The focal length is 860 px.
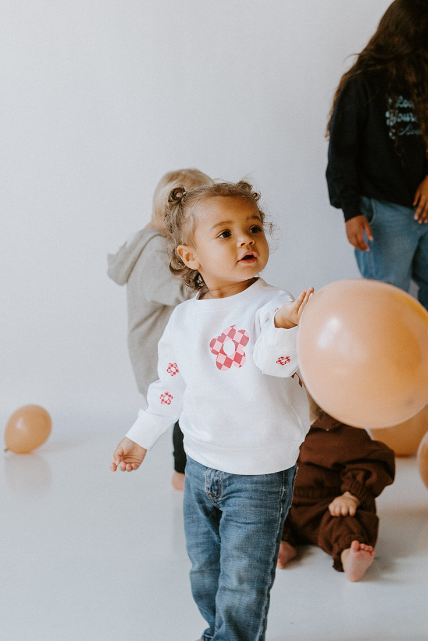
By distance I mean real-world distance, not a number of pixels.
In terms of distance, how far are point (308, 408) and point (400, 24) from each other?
1797 millimetres

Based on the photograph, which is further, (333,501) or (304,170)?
(304,170)

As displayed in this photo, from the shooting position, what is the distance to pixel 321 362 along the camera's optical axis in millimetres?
1092

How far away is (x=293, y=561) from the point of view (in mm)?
2019

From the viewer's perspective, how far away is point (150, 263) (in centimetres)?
250

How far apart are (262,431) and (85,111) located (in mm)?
2247

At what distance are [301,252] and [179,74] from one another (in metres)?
0.83

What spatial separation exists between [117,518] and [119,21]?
75.7 inches

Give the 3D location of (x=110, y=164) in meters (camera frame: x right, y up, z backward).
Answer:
(-0.40, 0.61, -3.36)

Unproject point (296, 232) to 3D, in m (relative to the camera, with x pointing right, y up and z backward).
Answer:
(0.32, 0.34, -3.33)

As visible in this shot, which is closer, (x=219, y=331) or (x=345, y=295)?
(x=345, y=295)

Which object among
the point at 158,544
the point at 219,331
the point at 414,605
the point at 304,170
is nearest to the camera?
the point at 219,331

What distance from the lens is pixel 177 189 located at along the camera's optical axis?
160cm

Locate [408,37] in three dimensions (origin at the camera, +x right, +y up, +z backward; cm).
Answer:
(65, 94, -285)

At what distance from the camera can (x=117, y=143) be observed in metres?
3.35

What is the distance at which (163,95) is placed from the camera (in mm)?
3314

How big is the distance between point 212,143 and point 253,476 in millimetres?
2104

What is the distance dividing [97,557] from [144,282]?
822mm

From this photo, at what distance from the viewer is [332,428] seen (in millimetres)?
2085

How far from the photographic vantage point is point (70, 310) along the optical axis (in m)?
3.47

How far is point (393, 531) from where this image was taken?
7.19 feet

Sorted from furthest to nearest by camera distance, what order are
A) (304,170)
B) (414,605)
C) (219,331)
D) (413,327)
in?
(304,170), (414,605), (219,331), (413,327)

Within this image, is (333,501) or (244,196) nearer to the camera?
(244,196)
